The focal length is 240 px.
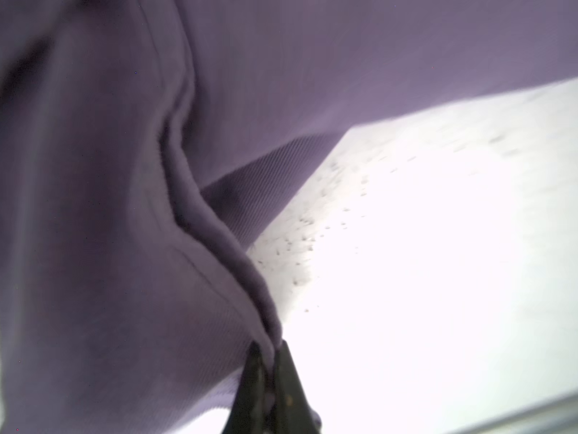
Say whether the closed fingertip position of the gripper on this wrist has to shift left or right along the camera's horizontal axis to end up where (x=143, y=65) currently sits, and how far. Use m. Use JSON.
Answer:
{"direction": "left", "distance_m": 0.045}

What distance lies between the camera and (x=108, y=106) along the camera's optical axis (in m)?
0.086

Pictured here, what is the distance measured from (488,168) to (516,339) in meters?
0.100

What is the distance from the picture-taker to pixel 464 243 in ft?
0.462

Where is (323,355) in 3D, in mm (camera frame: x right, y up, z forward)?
(19, -76, 147)

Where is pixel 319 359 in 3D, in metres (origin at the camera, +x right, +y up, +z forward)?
(0.017, -0.079, 0.147)

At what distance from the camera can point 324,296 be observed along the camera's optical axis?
0.139 m

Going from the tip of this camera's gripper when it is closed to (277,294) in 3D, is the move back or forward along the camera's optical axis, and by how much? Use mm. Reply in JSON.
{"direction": "forward", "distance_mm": 39}

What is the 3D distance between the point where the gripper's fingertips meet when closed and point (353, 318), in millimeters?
66

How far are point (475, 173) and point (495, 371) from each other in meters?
0.116

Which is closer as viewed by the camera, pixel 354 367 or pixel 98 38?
pixel 98 38

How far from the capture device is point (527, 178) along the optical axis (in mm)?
136

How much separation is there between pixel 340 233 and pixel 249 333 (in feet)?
0.221

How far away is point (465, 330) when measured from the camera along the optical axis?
0.153 m

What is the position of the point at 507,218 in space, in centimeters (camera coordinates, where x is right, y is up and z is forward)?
(11.5, 0.0, 14.0)

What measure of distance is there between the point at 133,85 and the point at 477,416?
25.6 centimetres

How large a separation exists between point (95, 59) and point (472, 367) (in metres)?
0.242

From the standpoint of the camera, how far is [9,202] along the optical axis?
3.56 inches

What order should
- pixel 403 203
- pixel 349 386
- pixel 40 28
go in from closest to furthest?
pixel 40 28
pixel 403 203
pixel 349 386

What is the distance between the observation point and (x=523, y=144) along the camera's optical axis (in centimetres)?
13.2

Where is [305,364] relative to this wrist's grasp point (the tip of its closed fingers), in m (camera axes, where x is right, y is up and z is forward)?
(0.018, -0.033, 0.051)

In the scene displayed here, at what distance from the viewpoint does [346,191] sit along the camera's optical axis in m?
0.127

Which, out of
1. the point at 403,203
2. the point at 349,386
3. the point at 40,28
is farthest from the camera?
the point at 349,386

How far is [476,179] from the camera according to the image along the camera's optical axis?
13.4 cm

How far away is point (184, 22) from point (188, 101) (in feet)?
0.083

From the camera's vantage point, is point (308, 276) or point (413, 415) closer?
point (308, 276)
